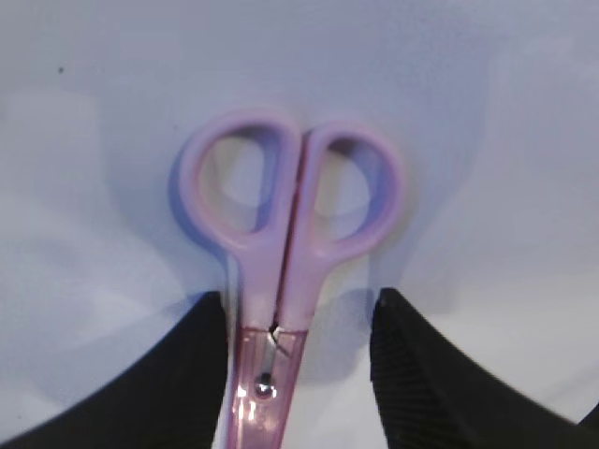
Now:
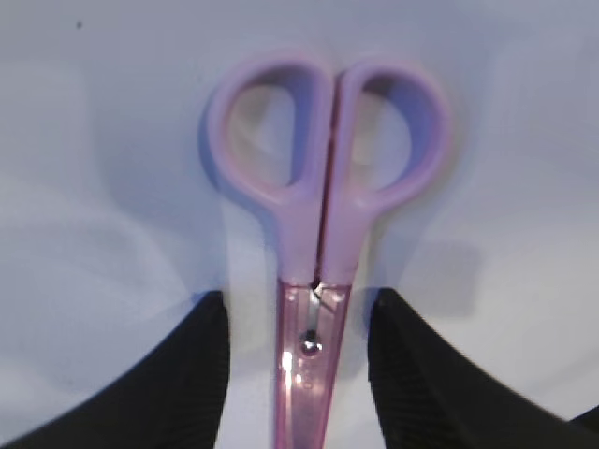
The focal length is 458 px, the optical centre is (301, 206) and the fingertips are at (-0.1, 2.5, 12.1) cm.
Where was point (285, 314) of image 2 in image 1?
[242, 356]
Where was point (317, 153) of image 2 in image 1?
[282, 206]
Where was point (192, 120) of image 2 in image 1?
[164, 168]
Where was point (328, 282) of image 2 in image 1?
[285, 326]
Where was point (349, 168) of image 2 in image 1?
[311, 220]
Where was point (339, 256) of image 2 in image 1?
[297, 302]
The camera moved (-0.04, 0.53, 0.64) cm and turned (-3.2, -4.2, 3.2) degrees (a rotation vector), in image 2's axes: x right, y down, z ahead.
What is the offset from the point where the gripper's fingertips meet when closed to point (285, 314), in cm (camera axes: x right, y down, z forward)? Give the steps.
In image 1: (242, 356)
Lens distortion: small
Without the rotation = (242, 356) rotated by (3.2, 4.2, -3.2) degrees = (284, 329)
Shift in y = 329 − 314 = 15 px
Pixels from centre = 329 − 206 = 123 px
Depth = (focal length × move down − pixels from centre × move ahead) ÷ shift = (458 × 0.53 − 123 × 0.64) ÷ 15 = (242.74 − 78.72) ÷ 15 = 164.02 ÷ 15 = 10.9 cm
Right of the camera = (x − centre x) × depth ÷ focal length = (285 − 301) × 10.9 ÷ 458 = -0.4 cm
Down from the camera = (y − centre y) × depth ÷ focal length = (314 − 206) × 10.9 ÷ 458 = 2.6 cm
Offset = (right, down, depth) − fingertips = (-0.4, 2.6, 10.9) − (-0.1, 2.5, 12.1) = (-0.3, 0.1, -1.2) cm
Between the fingers? yes
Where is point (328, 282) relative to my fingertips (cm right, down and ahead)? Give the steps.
In image 1: (285, 326)
Lens distortion: small
Without the rotation = (285, 326) rotated by (3.2, 4.2, -3.2) degrees = (325, 299)
Shift in y = 299 − 282 = 17 px
Pixels from centre = 299 − 206 = 93 px
Depth = (focal length × move down − pixels from centre × move ahead) ÷ shift = (458 × 0.53 − 93 × 0.64) ÷ 17 = (242.74 − 59.52) ÷ 17 = 183.22 ÷ 17 = 10.8 cm
Right of the camera = (x − centre x) × depth ÷ focal length = (328 − 301) × 10.8 ÷ 458 = 0.6 cm
Down from the camera = (y − centre y) × depth ÷ focal length = (282 − 206) × 10.8 ÷ 458 = 1.8 cm
Offset = (right, down, depth) − fingertips = (0.6, 1.8, 10.8) − (-0.1, 2.5, 12.1) = (0.7, -0.7, -1.3) cm
Between the fingers? maybe
